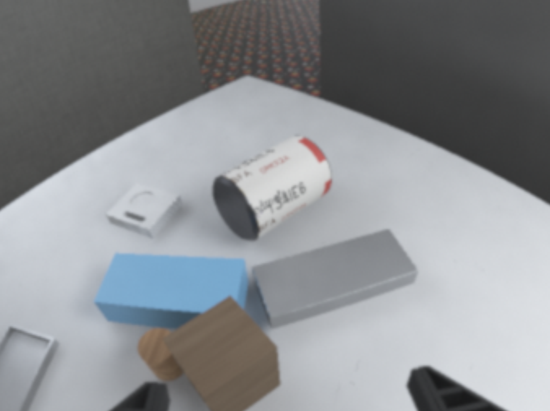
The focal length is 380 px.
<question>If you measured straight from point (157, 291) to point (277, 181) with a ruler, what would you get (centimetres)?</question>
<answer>15.0</answer>
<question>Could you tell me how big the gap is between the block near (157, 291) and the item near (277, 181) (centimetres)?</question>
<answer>3.5</answer>
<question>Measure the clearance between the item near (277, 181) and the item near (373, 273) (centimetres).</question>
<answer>3.0</answer>
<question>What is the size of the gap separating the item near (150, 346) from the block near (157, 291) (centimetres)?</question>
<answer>1.9</answer>
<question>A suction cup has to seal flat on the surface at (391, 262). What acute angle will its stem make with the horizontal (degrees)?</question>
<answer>90</answer>
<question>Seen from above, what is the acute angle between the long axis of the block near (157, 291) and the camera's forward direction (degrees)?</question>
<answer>82</answer>
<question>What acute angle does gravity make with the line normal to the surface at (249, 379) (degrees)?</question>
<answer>90</answer>
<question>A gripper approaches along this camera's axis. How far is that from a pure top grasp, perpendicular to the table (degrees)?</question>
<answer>49</answer>
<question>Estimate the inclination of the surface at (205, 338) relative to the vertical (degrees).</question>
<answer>90</answer>
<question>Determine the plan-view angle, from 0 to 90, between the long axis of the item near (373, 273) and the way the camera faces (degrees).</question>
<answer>75</answer>
